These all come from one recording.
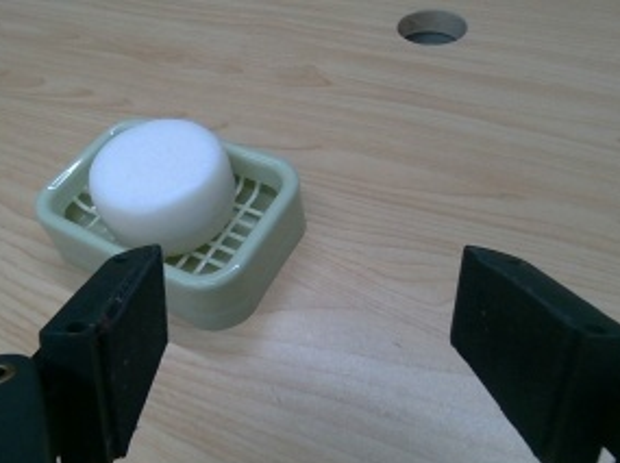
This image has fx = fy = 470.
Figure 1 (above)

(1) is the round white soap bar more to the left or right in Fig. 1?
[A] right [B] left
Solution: B
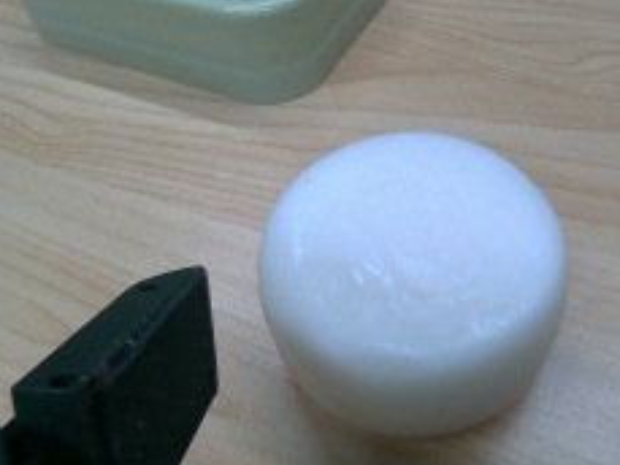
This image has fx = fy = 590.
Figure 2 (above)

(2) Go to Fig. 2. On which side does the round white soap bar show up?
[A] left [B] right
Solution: B
